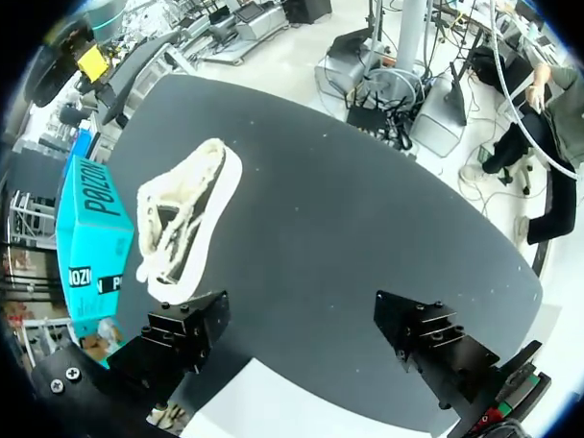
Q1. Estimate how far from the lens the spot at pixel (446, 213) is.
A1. Roughly 0.209 meters from the viewpoint.

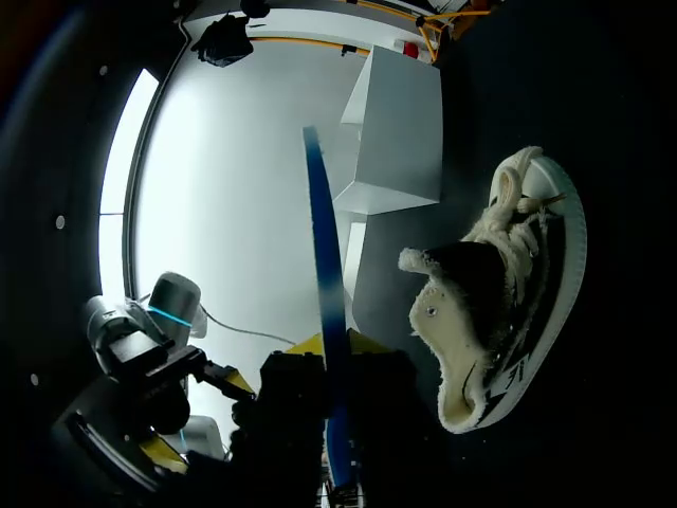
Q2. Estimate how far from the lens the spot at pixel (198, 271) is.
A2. Roughly 1.439 meters from the viewpoint.

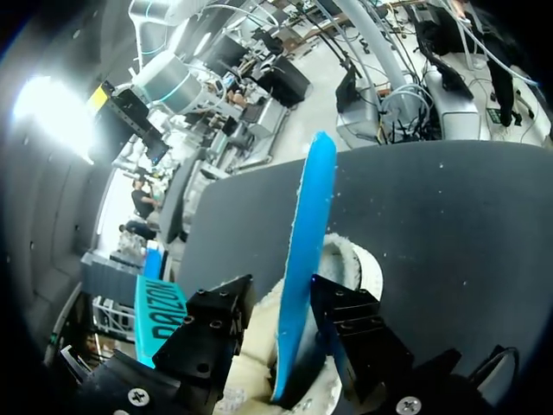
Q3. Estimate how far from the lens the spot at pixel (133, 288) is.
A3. Roughly 1.085 meters from the viewpoint.

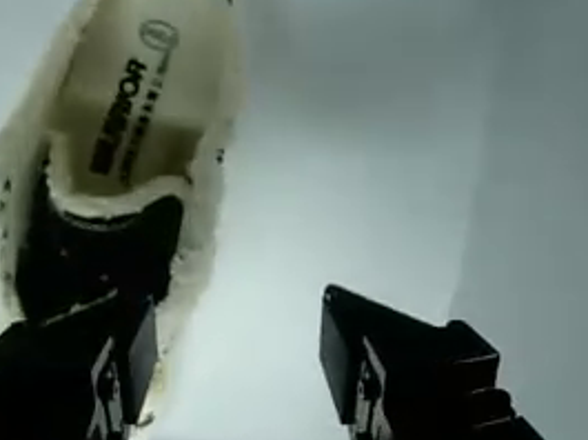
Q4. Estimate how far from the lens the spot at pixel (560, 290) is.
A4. Roughly 0.181 meters from the viewpoint.

